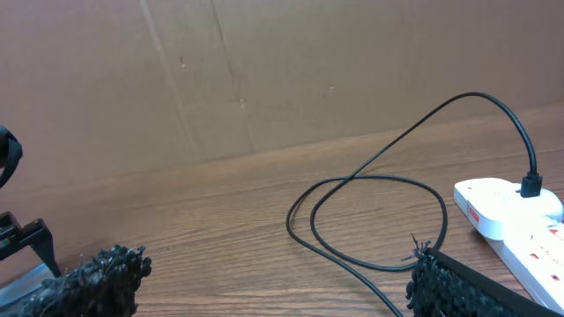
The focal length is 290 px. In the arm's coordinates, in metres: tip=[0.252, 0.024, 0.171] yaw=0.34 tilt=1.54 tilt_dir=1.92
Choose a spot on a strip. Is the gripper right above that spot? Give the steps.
Strip: at (539, 258)
Spot straight below the gripper: below the picture
Offset right in the picture: about 0.192 m
Offset up in the picture: about 0.113 m
Picture right, in the arm's axes = (cos(yaw), sin(yaw)) = (cos(0.34), sin(0.34)) = (0.943, 0.333)
Picture up, in the arm's axes = (-sin(yaw), cos(yaw)) = (-0.333, 0.943)
Move = offset right * picture right + offset up * picture up = 0.192 * (0.943, 0.333) + 0.113 * (-0.333, 0.943) = (0.143, 0.170) m
Target = tip + move = (0.252, 0.024) + (0.143, 0.170) = (0.395, 0.194) m
Length of the move = sqrt(0.143^2 + 0.170^2) = 0.222 m
Lined up (within 0.02 m)? 0.222 >= 0.02, so no
